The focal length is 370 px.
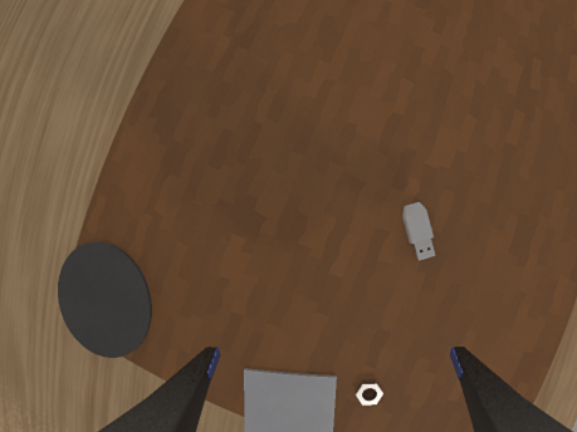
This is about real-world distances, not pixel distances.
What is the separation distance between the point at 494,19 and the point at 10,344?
51.3cm

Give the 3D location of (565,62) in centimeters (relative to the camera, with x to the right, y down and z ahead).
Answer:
(22.5, -12.5, 22.6)

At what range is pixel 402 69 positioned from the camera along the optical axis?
9.50 inches

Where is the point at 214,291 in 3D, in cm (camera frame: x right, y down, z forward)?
(-5.1, 5.2, 25.0)

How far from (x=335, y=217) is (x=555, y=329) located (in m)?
0.190

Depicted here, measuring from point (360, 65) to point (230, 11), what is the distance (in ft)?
0.367

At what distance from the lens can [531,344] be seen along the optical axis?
22.2cm

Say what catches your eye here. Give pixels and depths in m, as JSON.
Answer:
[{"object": "coaster", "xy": [104, 299], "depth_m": 0.256}, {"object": "nut", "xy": [366, 386], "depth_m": 0.228}, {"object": "tile", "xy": [289, 410], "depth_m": 0.237}, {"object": "plug", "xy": [419, 230], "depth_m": 0.227}]

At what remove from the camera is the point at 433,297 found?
0.233 metres

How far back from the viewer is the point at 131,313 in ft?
0.830

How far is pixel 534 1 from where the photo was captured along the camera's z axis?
23.0cm

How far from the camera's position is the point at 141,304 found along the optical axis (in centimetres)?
25.2

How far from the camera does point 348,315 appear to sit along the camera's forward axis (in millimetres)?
239

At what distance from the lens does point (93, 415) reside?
0.260 metres

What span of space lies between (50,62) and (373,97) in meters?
0.292
